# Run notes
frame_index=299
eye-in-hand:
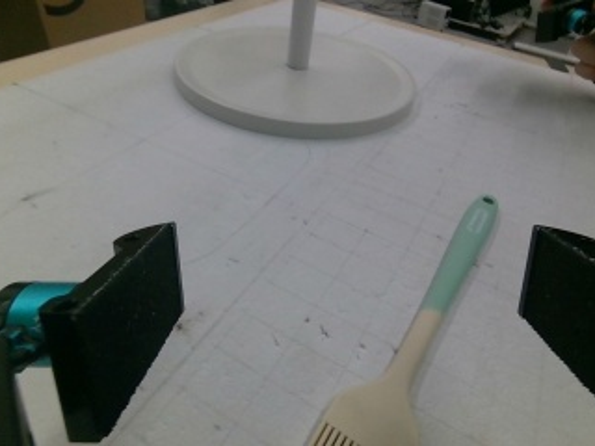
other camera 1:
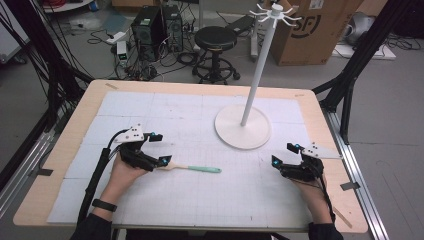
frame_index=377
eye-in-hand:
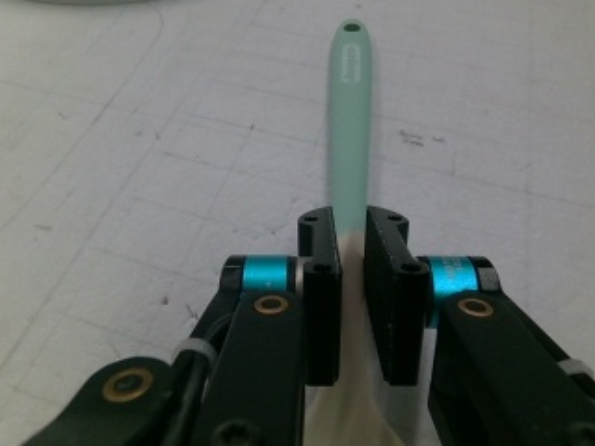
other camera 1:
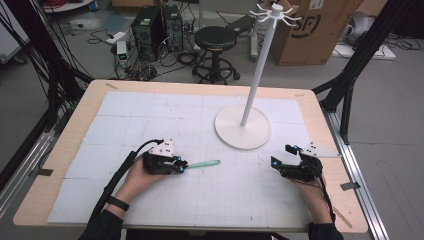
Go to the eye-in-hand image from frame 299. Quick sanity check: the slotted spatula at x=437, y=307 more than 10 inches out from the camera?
No
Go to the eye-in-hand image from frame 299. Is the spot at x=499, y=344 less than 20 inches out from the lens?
Yes
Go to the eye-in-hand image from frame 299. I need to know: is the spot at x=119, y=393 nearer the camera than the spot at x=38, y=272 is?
Yes
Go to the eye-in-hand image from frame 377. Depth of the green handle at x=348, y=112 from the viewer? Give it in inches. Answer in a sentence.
Seen from the camera, the green handle at x=348, y=112 lies at a depth of 5.7 inches.
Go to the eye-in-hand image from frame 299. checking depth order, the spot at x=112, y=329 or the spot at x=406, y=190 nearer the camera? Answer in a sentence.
Of the spot at x=112, y=329 and the spot at x=406, y=190, the shallower in depth is the spot at x=112, y=329.
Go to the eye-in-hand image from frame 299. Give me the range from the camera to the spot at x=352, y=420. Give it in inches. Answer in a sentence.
The camera sees the spot at x=352, y=420 at a depth of 5.6 inches.
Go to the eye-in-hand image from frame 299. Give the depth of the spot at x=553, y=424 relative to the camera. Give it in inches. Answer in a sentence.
The distance from the camera to the spot at x=553, y=424 is 5.8 inches.
